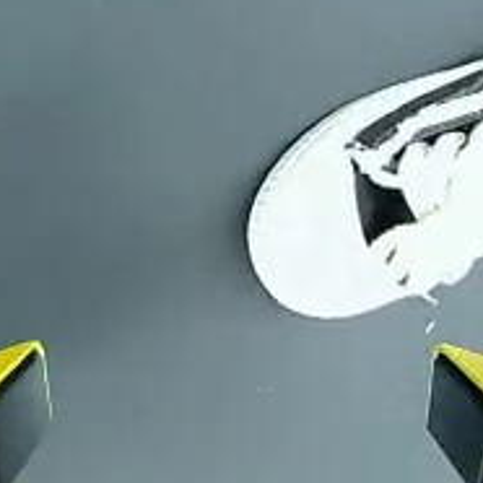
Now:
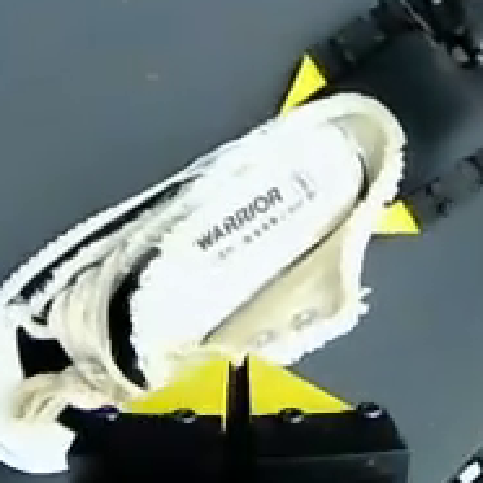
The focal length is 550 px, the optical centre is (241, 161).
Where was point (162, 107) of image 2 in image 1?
[444, 13]
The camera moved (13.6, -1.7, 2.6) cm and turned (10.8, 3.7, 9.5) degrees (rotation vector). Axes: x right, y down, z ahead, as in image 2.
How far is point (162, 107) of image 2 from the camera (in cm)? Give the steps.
Match in image 1: (444, 13)
Lens distortion: too large to triangulate
Estimated depth ~ 30.6 cm
